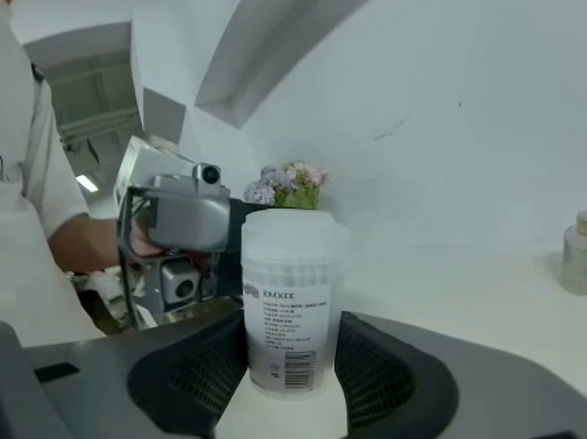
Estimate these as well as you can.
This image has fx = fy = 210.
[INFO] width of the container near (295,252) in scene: 4.2cm
